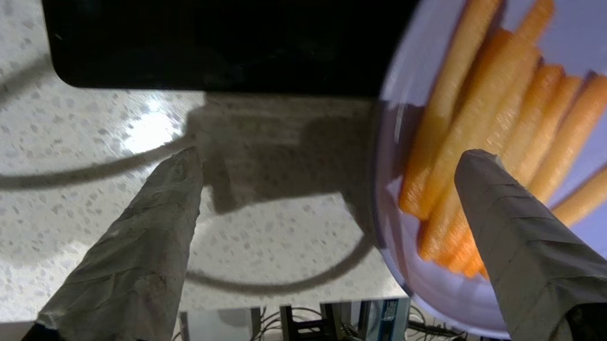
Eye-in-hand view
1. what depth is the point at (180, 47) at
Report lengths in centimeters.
14.2cm
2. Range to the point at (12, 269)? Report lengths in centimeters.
16.0cm
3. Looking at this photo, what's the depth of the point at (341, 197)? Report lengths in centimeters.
17.6cm
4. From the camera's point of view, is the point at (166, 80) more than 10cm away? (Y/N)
Y
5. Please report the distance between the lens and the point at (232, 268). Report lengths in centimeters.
18.0cm
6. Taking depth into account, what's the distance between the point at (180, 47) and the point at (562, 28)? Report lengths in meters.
0.151m
